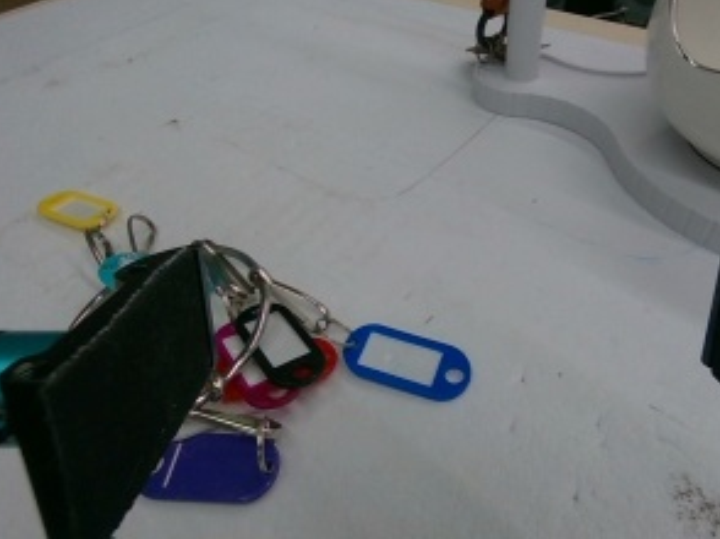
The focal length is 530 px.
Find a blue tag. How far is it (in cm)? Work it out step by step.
Pixel: (400, 361)
Endpoints: (345, 344), (470, 380)
Size in the image = √((470 - 345)² + (380 - 344)²) = 130 px
Actual size ≈ 4.7 cm
Depth = focal length × actual size / size in the image = 530 × 4.7 / 130 = 19.2 cm
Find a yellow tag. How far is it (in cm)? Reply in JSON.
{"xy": [82, 211], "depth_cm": 26.8}
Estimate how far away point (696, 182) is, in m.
0.24
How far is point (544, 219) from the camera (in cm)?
24.9
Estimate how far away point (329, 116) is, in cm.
32.6
